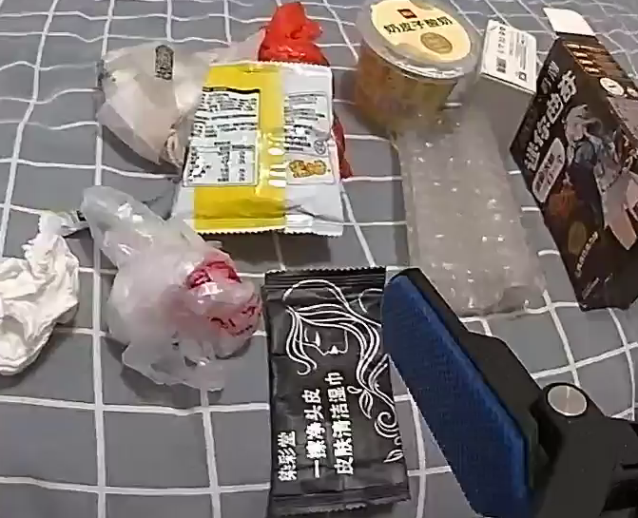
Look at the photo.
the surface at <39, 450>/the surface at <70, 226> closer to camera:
the surface at <39, 450>
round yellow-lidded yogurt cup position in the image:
<417, 72>
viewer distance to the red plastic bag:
14.9 inches
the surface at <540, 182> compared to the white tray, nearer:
no white tray visible
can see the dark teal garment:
N
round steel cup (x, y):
round steel cup not found
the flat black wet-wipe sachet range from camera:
10.4 inches
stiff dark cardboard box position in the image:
<609, 172>
